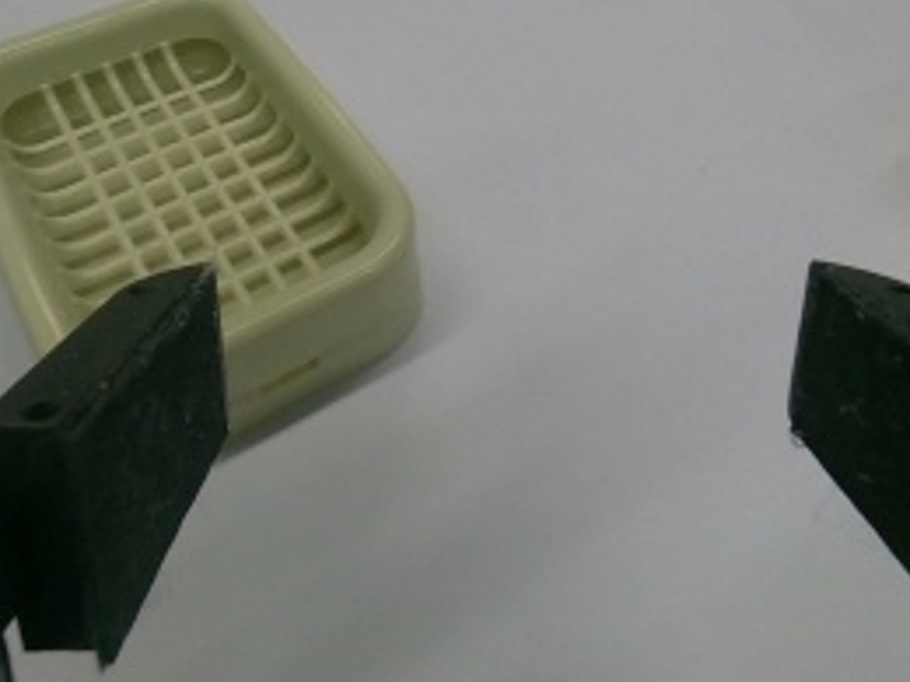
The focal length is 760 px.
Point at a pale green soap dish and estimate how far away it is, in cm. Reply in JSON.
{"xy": [159, 148], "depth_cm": 20.2}
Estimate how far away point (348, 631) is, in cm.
14.8
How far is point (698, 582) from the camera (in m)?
0.15
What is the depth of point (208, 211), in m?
0.20
